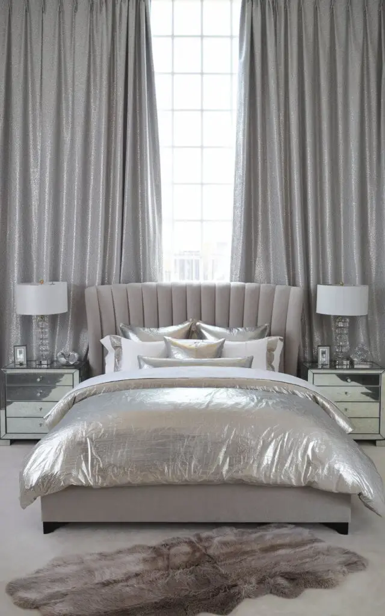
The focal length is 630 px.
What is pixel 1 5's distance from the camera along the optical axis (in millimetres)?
5020

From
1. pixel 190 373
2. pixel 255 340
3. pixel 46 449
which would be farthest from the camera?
pixel 255 340

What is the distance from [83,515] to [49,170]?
2.97m

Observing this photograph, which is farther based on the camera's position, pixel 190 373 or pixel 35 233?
pixel 35 233

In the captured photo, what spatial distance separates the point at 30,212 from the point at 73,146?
2.09 feet

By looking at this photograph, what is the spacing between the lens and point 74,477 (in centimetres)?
304

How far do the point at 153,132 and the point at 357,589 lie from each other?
3.80 metres

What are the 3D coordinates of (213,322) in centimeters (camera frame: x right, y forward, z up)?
(17, 503, -11)

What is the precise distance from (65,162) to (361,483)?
3.46 metres

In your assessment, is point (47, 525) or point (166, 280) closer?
point (47, 525)

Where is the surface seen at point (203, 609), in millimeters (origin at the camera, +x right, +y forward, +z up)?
(42, 2486, -1192)

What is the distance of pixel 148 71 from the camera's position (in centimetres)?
514

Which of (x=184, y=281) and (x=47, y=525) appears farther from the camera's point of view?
(x=184, y=281)

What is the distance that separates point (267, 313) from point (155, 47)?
2.42 meters

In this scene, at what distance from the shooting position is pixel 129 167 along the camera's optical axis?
509 centimetres

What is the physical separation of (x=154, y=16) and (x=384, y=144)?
217 centimetres

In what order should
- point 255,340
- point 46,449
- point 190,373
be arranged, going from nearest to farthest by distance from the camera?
point 46,449, point 190,373, point 255,340

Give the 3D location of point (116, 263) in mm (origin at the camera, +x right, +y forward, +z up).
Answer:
(-619, 5121, 365)

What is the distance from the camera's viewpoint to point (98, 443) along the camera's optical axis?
3.11 meters

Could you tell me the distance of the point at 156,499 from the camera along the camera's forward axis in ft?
10.3

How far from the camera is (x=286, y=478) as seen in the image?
120 inches

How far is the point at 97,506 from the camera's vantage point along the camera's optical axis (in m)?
3.13

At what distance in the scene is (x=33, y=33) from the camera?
199 inches
